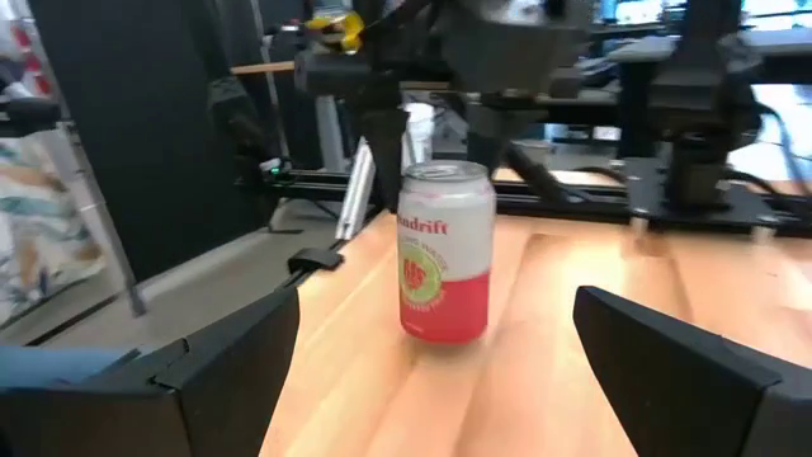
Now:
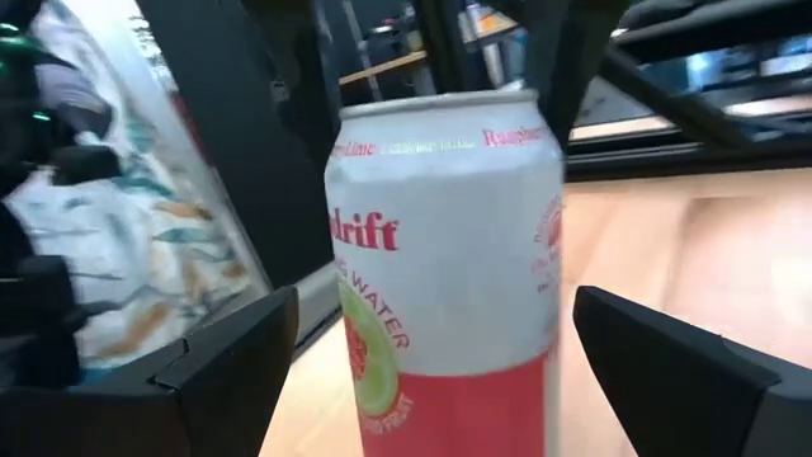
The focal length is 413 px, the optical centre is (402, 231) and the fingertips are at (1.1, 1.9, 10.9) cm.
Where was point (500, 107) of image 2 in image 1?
[477, 180]
